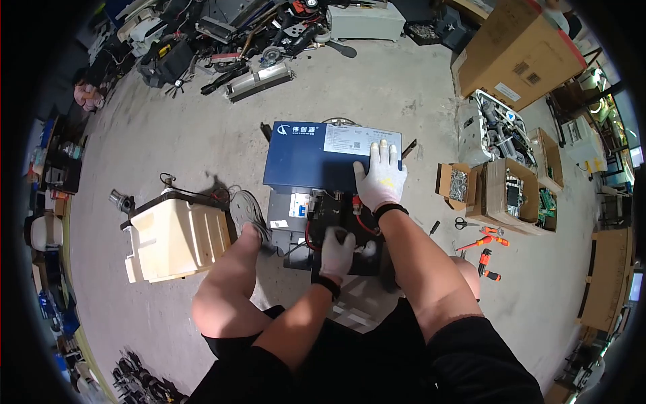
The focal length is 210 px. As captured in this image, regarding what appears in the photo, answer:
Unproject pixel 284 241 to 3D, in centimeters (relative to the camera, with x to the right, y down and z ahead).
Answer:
(-17.8, 9.2, 71.0)

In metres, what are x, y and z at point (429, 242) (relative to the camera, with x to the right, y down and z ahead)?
(0.156, 0.045, 0.317)

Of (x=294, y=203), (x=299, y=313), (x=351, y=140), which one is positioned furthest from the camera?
(x=294, y=203)

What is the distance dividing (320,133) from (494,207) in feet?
2.36

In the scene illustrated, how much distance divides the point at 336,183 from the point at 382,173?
0.12m

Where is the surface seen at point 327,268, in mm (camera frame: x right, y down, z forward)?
(-17, 122, 469)

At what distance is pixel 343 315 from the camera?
0.78 meters

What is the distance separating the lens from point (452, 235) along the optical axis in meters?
0.86

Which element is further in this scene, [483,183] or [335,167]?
[483,183]

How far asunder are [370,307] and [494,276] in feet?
2.27

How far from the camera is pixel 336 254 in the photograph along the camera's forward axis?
479mm

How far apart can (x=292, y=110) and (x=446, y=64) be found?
1001mm

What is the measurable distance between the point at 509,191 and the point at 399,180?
632 millimetres

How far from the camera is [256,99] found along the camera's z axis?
0.88 meters

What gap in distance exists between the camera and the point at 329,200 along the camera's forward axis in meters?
0.58

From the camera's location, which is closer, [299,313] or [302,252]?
[299,313]

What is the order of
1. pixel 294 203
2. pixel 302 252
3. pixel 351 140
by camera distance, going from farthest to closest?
pixel 302 252, pixel 294 203, pixel 351 140

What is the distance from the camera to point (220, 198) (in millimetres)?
725

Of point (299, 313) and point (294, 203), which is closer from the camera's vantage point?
point (299, 313)

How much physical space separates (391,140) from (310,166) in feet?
0.72

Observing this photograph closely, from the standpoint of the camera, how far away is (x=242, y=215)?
74.7 cm

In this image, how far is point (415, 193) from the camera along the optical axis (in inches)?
34.09

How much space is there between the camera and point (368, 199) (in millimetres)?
462
